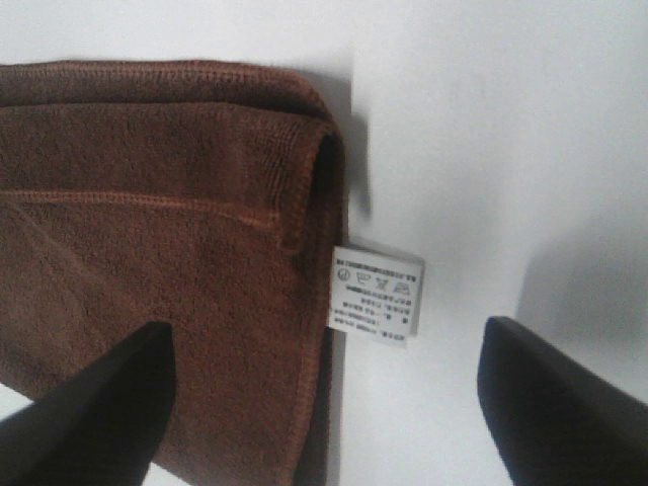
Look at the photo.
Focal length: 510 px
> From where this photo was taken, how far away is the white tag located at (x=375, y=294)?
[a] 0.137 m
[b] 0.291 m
a
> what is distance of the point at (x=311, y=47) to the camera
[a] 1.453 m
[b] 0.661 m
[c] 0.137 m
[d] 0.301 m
c
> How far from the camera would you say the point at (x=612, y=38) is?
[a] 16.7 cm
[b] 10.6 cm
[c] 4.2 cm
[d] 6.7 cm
b
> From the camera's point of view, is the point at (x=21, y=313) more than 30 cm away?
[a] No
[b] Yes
a
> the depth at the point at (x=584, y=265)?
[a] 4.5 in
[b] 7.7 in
a
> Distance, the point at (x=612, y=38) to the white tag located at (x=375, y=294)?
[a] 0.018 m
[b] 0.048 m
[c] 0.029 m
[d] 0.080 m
d
